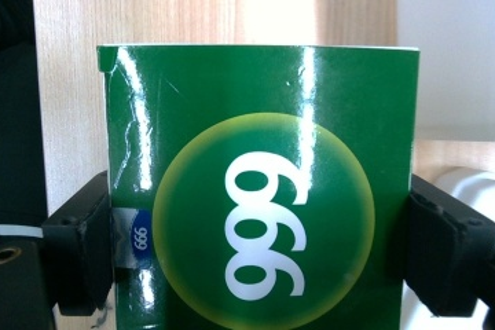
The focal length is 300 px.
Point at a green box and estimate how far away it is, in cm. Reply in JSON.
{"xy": [261, 131], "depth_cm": 7.3}
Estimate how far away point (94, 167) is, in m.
0.180
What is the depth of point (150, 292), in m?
0.079
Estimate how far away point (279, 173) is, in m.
0.075
